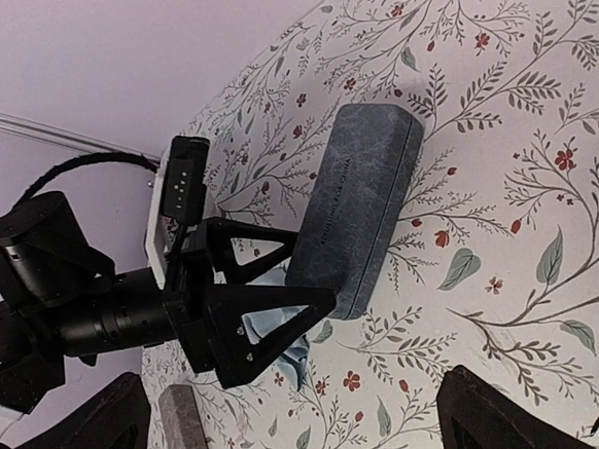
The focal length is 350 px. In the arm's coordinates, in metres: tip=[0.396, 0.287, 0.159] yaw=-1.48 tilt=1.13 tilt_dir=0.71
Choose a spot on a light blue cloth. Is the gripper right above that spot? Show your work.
Light blue cloth: pixel (258, 324)
Going straight down, the gripper lands at: (483, 354)
Gap right in the image: about -0.220 m
Gap up in the image: about 0.041 m
Image right, in the arm's axes = (cos(yaw), sin(yaw)) = (cos(-1.48), sin(-1.48)) = (0.091, -0.996)
Image up, in the arm's axes = (-sin(yaw), cos(yaw)) = (0.996, 0.091)
Move = gap right * image right + gap up * image up = -0.220 * (0.091, -0.996) + 0.041 * (0.996, 0.091) = (0.021, 0.223) m
New position = tip + move = (0.396, 0.287) + (0.021, 0.223) = (0.417, 0.510) m
Length of the move = sqrt(0.021^2 + 0.223^2) = 0.224 m
Lined up (within 0.02 m)? 0.224 >= 0.02, so no
